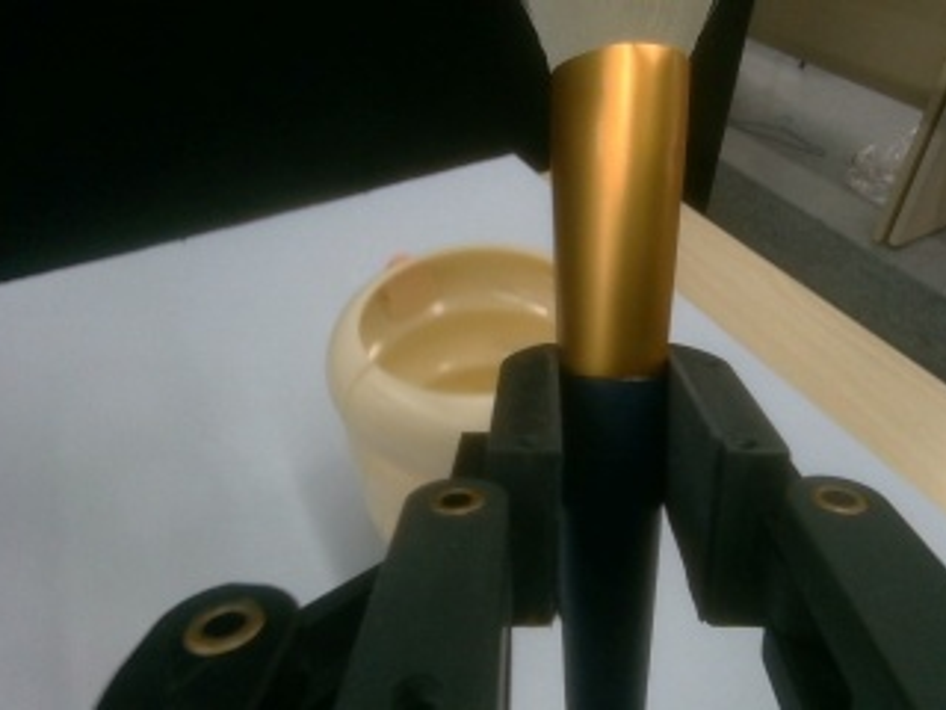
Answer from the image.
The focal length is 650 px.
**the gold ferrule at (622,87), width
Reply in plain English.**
The physical width of the gold ferrule at (622,87) comes out to 0.017 m.

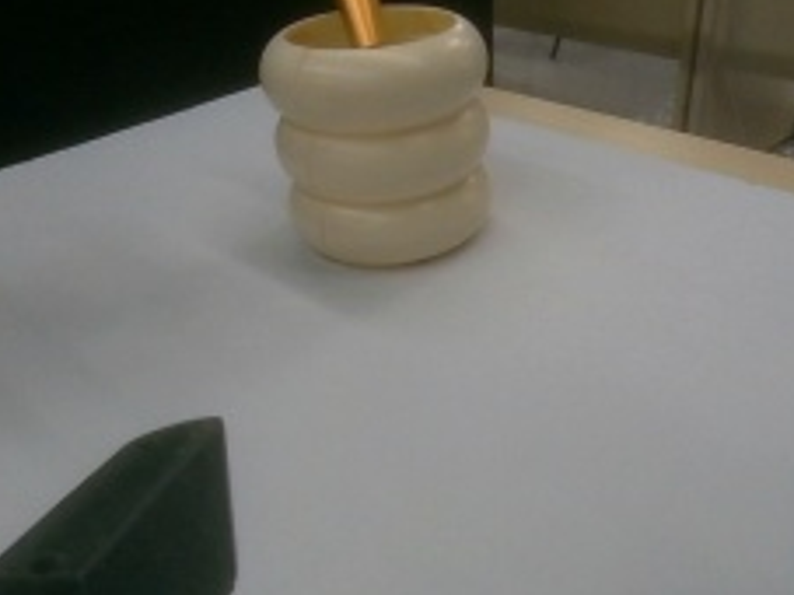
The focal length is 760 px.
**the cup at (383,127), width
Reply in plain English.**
The physical width of the cup at (383,127) comes out to 0.097 m.

